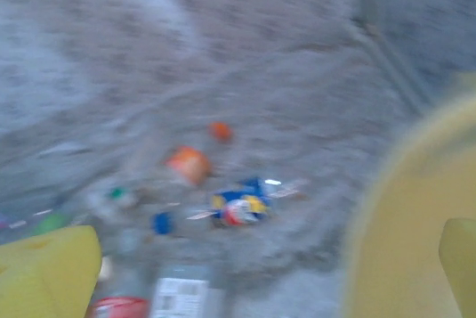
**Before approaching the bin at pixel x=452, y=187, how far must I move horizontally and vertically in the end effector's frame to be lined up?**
Right: 0.123 meters / down: 0.074 meters

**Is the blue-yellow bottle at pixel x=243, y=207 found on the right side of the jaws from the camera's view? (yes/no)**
No

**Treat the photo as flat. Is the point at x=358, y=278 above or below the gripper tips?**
Below

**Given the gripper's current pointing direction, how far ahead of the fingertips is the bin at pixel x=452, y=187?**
Approximately 0.115 meters

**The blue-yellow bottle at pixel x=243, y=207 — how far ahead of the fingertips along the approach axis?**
Approximately 0.291 meters

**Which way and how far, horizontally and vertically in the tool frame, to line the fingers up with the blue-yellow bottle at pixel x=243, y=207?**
Left: 0.030 meters / down: 0.244 meters

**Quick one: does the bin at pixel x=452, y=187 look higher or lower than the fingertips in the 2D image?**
Higher

